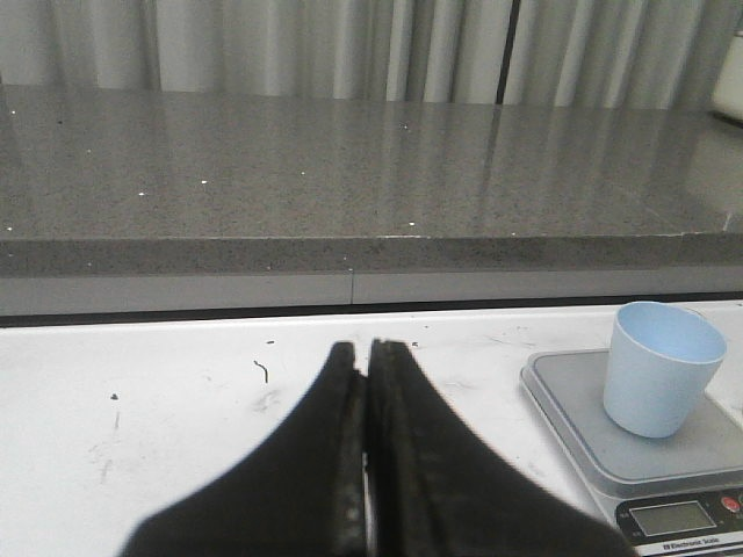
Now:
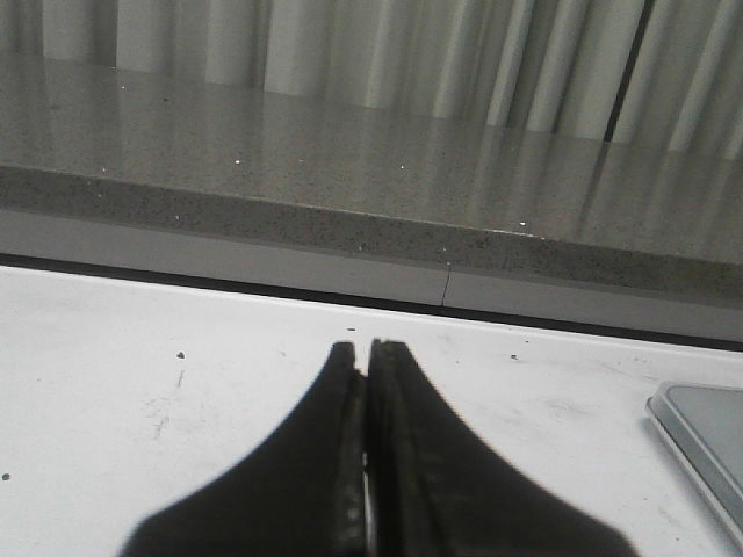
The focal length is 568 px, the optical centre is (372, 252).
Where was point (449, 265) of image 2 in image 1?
[351, 270]
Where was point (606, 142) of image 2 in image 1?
[498, 105]
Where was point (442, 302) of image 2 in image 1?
[351, 300]
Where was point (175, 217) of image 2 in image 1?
[88, 264]
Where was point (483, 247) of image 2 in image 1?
[378, 251]
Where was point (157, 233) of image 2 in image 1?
[73, 281]
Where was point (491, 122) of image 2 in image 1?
[390, 97]
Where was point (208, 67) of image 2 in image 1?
[99, 73]
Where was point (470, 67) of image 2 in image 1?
[364, 46]
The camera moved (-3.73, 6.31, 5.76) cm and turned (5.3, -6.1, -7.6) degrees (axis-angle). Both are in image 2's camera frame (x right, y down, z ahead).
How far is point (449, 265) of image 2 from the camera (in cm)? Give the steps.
Same point in image 1: (351, 270)
Lens distortion: small
Without the rotation = (351, 270) rotated by (-5.3, 6.1, 7.6) degrees = (406, 324)
Shift in y = 324 − 265 = 59 px
Pixels from centre = 324 − 252 = 72 px
Depth = (focal length × move down − pixels from centre × move ahead) ÷ shift = (568 × 6.31 − 72 × 5.76) ÷ 59 = (3584.08 − 414.72) ÷ 59 = 3169.36 ÷ 59 = 53.7 cm
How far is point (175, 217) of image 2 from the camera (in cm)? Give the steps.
Same point in image 1: (88, 264)
Lens distortion: small
Without the rotation = (88, 264) rotated by (-5.3, 6.1, 7.6) degrees = (157, 283)
Shift in y = 283 − 217 = 66 px
Pixels from centre = 283 − 252 = 31 px
Depth = (focal length × move down − pixels from centre × move ahead) ÷ shift = (568 × 6.31 − 31 × 5.76) ÷ 66 = (3584.08 − 178.56) ÷ 66 = 3405.52 ÷ 66 = 51.6 cm
